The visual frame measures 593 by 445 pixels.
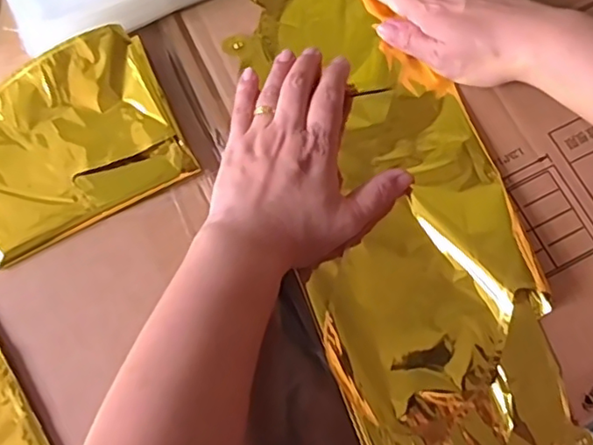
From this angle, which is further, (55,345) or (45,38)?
(45,38)

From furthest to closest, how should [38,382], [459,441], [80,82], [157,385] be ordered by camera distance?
[80,82], [38,382], [459,441], [157,385]

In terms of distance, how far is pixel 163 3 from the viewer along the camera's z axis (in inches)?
17.48

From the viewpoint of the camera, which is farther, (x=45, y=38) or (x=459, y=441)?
(x=45, y=38)

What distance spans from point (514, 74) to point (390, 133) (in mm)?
93

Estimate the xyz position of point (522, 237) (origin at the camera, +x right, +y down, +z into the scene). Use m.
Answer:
(0.147, 0.010, 0.372)

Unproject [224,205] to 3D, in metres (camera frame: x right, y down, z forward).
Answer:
(-0.041, -0.011, 0.364)

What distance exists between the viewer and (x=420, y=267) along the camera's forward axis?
1.250 feet

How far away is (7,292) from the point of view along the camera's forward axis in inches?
15.95

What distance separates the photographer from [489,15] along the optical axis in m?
0.379

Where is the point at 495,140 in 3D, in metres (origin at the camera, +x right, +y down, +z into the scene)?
(0.141, -0.058, 0.404)

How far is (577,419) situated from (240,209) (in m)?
0.239

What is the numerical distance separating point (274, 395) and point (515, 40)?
0.271 metres

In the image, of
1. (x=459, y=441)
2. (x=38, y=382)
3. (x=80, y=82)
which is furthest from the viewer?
(x=80, y=82)

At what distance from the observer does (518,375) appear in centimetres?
35.6

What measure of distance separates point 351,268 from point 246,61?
0.172m

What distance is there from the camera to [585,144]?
39.6cm

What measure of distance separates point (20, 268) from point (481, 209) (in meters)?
0.301

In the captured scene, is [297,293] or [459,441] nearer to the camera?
[459,441]

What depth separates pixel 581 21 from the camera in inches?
13.88

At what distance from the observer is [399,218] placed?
15.31 inches

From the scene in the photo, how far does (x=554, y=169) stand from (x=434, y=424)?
0.615 feet

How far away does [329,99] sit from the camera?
386mm
